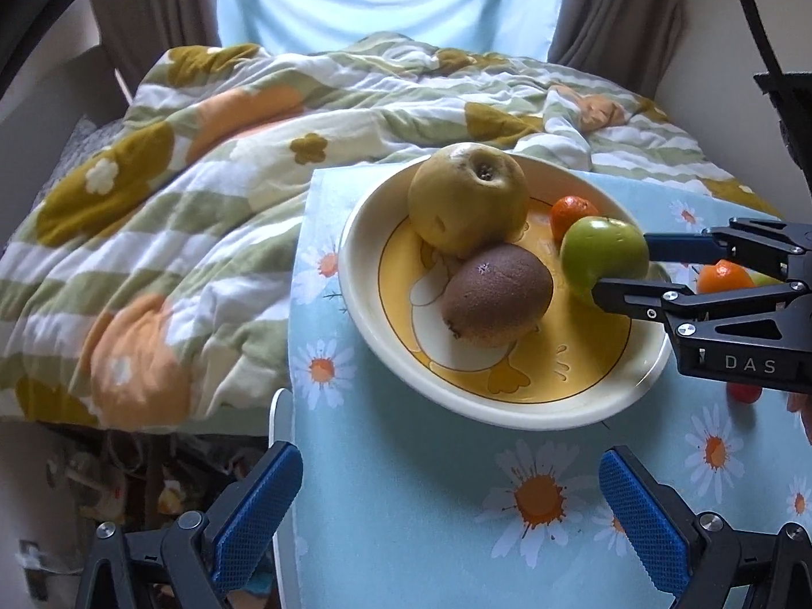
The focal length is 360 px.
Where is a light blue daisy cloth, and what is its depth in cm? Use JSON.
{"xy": [459, 605], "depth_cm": 13.3}
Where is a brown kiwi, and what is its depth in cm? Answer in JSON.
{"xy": [501, 292], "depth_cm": 16.5}
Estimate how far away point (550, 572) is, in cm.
14.4
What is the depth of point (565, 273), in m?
0.183
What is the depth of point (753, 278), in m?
0.267
